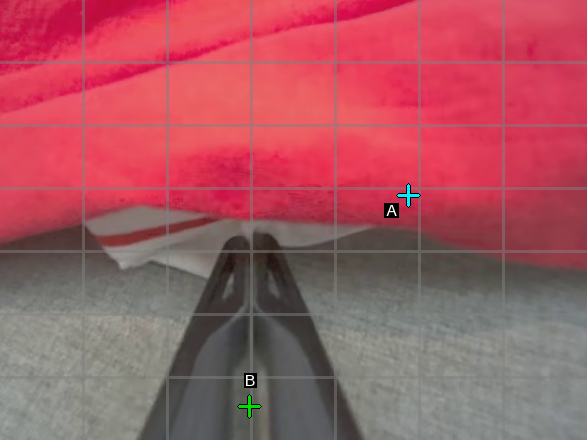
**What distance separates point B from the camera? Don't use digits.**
eighty-six millimetres

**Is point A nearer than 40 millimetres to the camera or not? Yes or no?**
no

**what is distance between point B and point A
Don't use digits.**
fifty-five millimetres

